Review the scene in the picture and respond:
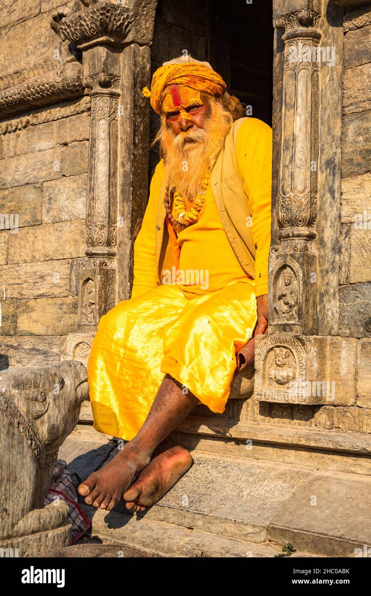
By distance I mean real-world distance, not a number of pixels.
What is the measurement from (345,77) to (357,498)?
6.98 ft

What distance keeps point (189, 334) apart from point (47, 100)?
293 cm

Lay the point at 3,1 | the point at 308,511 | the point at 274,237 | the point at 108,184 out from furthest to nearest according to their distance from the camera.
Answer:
the point at 3,1 > the point at 108,184 > the point at 274,237 > the point at 308,511

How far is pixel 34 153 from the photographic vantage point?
240 inches

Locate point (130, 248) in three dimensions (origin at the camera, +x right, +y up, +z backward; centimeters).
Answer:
(-39, 35, -524)

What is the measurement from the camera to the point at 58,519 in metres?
3.34

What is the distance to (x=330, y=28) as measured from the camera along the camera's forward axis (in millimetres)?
3893

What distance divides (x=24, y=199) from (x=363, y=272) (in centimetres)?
335

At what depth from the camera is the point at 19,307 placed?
240 inches

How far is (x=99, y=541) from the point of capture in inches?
150

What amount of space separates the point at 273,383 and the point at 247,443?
0.41 meters

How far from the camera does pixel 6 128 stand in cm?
640

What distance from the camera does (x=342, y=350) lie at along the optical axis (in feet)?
12.2

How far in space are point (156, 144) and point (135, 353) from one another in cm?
205

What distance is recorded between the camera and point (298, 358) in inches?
145

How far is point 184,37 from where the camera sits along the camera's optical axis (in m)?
5.91

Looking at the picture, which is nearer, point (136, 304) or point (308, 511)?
point (308, 511)

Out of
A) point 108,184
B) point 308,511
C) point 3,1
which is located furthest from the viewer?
point 3,1

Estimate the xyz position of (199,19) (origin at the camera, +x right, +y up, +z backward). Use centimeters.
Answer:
(11, 229, -607)

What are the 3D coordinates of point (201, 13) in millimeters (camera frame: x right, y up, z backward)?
(129, 2348, -6086)

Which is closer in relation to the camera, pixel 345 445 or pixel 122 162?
pixel 345 445

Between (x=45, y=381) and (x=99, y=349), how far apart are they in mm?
1081

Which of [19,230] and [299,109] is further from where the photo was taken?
[19,230]
